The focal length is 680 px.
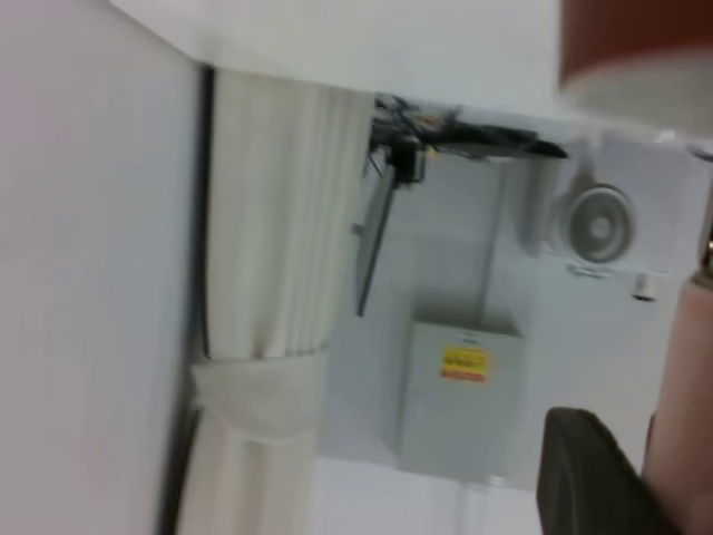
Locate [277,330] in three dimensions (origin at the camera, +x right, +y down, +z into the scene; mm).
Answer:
(-83, 66, 776)

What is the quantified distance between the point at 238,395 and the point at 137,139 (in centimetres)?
35.6

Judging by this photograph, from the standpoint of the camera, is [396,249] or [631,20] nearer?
[631,20]

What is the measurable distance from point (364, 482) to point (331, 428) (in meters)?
0.31

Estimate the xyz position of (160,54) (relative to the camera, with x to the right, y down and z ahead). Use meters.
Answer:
(-0.156, -0.180, 0.561)

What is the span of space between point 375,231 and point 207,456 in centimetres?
92.2

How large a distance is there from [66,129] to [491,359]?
9.416ft

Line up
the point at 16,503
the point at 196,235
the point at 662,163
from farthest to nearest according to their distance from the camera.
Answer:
1. the point at 662,163
2. the point at 196,235
3. the point at 16,503

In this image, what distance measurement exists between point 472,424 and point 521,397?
25.9 cm

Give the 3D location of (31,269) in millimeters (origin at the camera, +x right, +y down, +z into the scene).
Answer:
(-195, -3, 418)

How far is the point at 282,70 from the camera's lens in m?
0.64

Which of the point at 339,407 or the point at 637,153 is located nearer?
the point at 637,153

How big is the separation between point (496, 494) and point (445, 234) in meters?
1.26

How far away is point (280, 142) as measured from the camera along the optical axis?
27.98 inches

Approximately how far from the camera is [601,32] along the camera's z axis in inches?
2.85

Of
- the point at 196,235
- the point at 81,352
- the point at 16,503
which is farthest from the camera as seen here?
the point at 196,235

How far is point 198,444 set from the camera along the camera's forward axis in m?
0.80

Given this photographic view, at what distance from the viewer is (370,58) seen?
20.16 inches

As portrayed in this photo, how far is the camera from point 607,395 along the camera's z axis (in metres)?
3.09

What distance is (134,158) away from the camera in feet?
1.78

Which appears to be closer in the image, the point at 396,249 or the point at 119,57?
the point at 119,57

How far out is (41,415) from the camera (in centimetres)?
46.4

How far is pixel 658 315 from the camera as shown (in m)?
3.02
